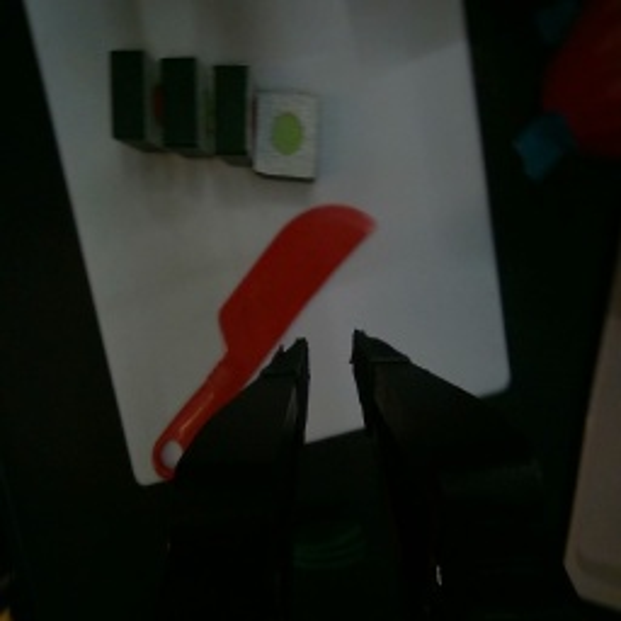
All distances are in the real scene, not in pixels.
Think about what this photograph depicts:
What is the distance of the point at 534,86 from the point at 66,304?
12.65 inches

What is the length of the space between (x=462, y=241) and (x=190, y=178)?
175 mm

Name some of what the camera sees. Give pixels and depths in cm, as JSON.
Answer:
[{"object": "red knife", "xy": [263, 333], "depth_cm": 25.3}, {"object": "sushi roll", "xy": [207, 107], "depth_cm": 21.2}]

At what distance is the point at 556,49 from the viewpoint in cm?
21.6

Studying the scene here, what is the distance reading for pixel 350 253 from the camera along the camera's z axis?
242 millimetres

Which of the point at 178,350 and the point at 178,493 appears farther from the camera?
the point at 178,350

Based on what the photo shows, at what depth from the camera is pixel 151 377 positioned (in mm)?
265

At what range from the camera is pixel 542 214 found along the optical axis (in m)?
0.23

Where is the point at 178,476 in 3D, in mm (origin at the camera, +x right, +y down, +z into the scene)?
(-26, 23, 72)

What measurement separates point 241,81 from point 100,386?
18.8cm

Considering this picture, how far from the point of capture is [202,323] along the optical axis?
0.843ft

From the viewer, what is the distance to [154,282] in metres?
0.26

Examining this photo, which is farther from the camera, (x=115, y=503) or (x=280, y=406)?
(x=115, y=503)

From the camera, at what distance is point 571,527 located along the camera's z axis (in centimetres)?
25.0

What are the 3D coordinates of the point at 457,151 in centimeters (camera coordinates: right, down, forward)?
(8.7, -7.3, 22.8)

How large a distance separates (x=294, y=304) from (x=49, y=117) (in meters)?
0.19

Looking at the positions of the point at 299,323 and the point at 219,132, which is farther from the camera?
the point at 299,323

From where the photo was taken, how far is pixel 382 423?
118mm
